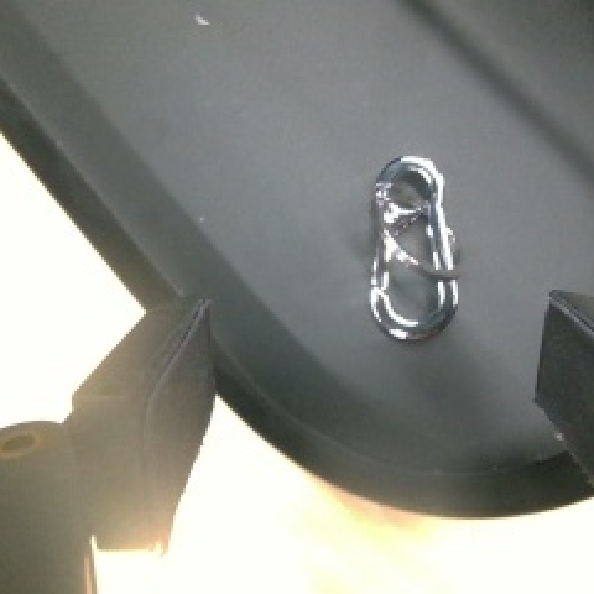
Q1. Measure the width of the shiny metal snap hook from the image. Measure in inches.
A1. Width-wise, the shiny metal snap hook comes in at 0.9 inches.

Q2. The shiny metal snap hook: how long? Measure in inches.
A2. End to end, the shiny metal snap hook spans about 2.0 inches.

